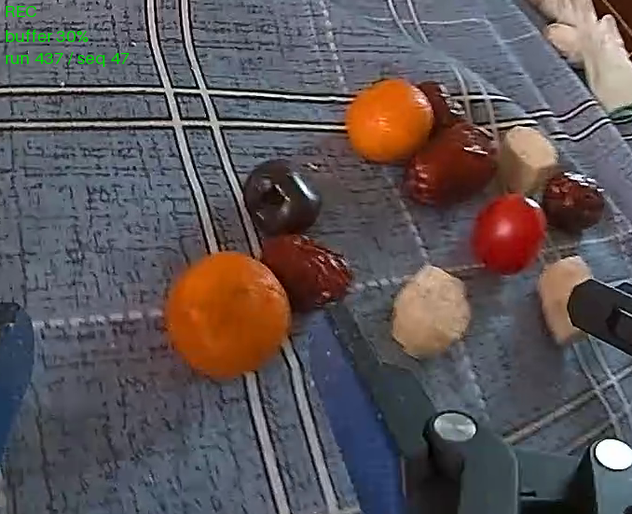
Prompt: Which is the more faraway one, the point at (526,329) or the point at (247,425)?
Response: point at (526,329)

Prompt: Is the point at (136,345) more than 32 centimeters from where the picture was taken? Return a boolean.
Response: False

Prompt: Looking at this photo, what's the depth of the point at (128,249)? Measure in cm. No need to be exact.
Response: 16

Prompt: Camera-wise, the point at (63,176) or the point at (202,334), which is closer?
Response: point at (202,334)

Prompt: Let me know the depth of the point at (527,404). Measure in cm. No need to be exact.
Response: 21

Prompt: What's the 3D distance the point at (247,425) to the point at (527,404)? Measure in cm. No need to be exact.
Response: 11

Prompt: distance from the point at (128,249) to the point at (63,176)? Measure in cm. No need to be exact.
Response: 3

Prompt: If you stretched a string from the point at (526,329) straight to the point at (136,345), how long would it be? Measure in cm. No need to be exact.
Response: 15

